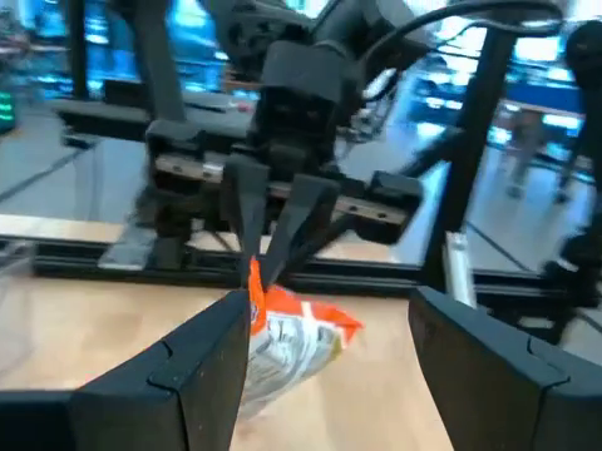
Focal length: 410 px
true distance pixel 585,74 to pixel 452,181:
26 centimetres.
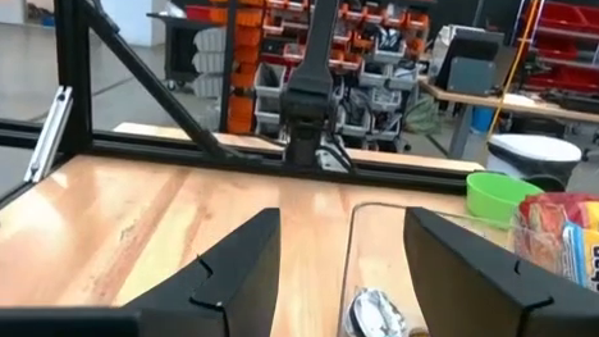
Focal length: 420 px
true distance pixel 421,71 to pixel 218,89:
128 centimetres.
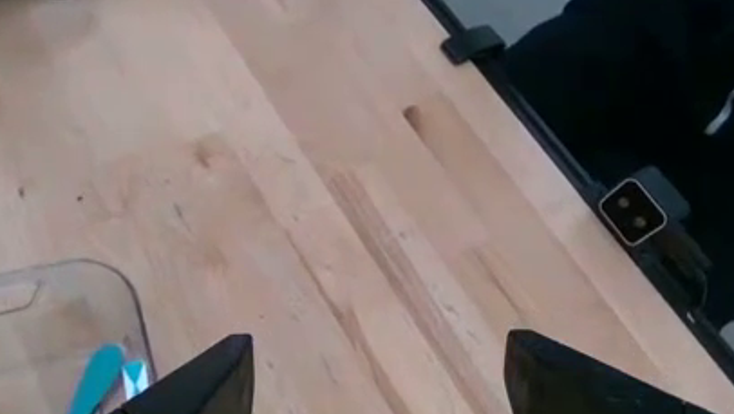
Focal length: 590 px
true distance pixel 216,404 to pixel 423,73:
47 centimetres.
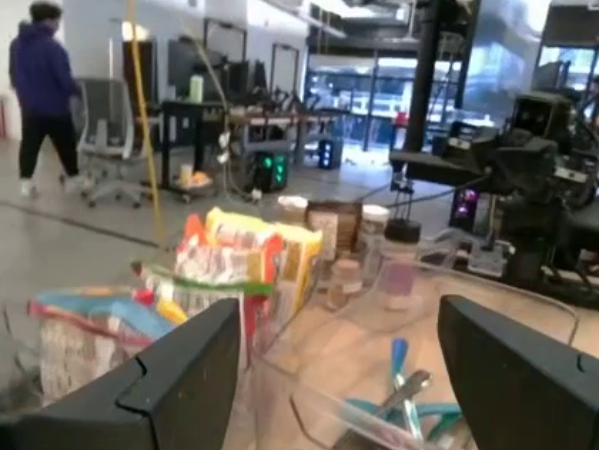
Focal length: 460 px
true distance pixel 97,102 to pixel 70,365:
413 centimetres.
